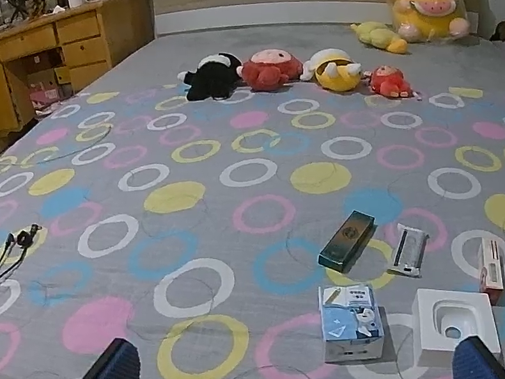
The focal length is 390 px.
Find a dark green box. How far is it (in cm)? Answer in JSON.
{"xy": [348, 241], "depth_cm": 55.3}
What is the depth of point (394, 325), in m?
0.452
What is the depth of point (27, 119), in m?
1.975
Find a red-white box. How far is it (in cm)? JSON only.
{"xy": [491, 264], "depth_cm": 47.9}
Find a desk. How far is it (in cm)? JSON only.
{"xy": [60, 43], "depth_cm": 161.0}
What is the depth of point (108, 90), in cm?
125.5
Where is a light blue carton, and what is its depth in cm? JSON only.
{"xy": [352, 322], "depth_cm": 40.6}
